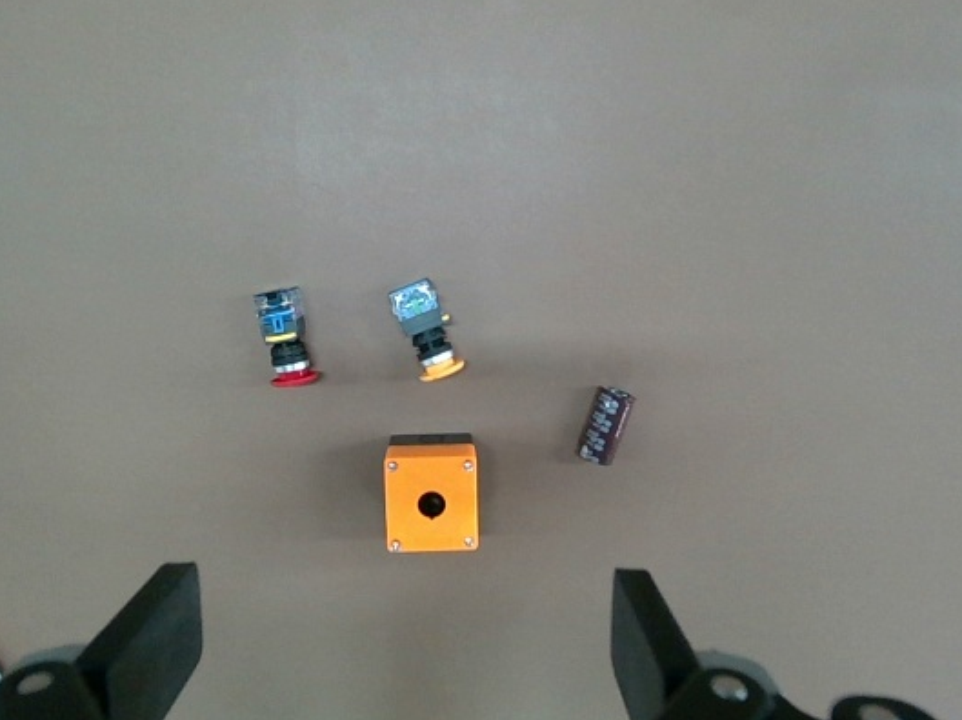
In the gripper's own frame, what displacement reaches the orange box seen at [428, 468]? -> Left: 1.0 cm, then down: 9.2 cm, then forward: 37.7 cm
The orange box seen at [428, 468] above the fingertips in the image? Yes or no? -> Yes
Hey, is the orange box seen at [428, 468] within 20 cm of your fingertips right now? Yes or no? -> No
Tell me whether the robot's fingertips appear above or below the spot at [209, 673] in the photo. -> Above
